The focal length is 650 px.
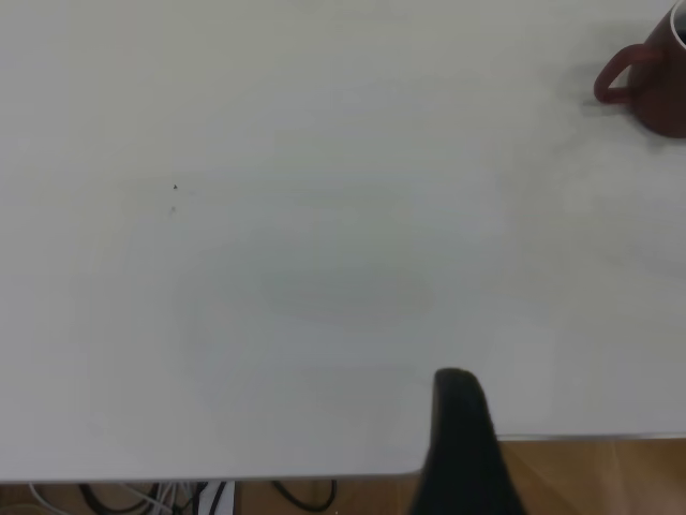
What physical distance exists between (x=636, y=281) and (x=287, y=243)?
0.888ft

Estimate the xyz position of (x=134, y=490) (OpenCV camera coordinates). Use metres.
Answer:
(-0.471, 0.493, 1.448)

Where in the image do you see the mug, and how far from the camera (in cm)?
(649, 81), 52.6 cm

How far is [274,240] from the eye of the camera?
524 millimetres

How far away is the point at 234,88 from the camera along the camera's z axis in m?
0.589

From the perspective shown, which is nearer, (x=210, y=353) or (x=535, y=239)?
(x=210, y=353)

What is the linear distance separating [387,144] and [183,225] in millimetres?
184

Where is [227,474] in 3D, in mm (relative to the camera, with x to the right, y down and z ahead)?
(-83, 143, 450)

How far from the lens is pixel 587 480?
1.410 m

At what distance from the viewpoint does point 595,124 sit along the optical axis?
56.8 cm

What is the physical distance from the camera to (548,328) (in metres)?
0.491

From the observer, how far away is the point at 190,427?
46.3 centimetres

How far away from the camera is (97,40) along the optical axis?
2.013ft

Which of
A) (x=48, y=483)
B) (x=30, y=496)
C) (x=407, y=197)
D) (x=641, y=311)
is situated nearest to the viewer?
(x=48, y=483)

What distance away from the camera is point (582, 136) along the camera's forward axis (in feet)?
1.848

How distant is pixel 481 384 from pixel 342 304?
0.118 meters

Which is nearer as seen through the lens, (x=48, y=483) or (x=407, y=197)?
(x=48, y=483)

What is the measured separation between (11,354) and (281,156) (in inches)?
10.14
